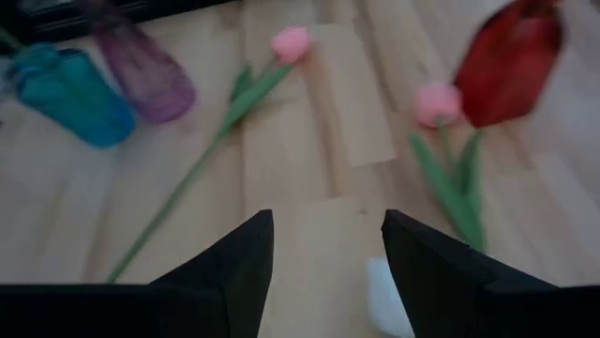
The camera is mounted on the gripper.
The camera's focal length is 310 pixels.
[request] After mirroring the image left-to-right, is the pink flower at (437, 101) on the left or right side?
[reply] Left
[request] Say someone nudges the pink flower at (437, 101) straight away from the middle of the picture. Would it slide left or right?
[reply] Right
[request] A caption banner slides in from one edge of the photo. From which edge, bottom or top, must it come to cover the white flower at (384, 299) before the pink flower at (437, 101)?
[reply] Bottom
